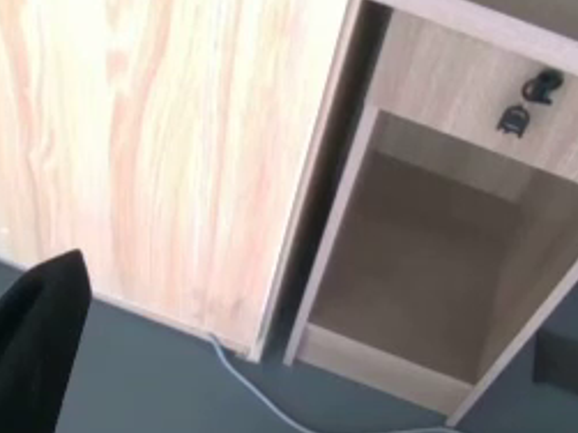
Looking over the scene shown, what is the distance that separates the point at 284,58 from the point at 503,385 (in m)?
0.740

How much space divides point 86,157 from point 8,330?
2.705 feet

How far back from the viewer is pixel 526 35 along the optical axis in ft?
2.084

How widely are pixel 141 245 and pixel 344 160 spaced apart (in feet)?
0.959

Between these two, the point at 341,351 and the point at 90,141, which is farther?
the point at 341,351

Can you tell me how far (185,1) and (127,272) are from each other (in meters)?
0.450

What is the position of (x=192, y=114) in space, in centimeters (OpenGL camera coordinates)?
(-10.1, 10.4, -80.8)

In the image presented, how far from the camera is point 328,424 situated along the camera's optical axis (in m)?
1.126

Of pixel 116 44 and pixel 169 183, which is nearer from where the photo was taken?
pixel 116 44

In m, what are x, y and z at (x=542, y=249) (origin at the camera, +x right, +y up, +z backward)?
(0.340, -0.047, -1.007)

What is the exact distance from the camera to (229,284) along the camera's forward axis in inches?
39.57

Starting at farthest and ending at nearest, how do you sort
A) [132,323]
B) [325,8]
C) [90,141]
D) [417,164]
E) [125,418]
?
[417,164] → [132,323] → [125,418] → [90,141] → [325,8]

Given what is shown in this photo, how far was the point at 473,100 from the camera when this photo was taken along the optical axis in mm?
710

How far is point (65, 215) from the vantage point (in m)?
0.995

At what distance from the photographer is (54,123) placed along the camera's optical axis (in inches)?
34.70

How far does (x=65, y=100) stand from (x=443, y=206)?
0.670m

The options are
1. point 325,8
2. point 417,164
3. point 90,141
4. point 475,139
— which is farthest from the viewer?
point 417,164

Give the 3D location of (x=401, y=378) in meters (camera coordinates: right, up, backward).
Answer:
(0.170, -0.248, -1.118)

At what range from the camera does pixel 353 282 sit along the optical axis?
1145 mm

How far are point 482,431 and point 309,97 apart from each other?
676 mm

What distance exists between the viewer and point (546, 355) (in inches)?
49.82

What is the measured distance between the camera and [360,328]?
1097 mm

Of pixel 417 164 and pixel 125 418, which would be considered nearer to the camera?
pixel 125 418
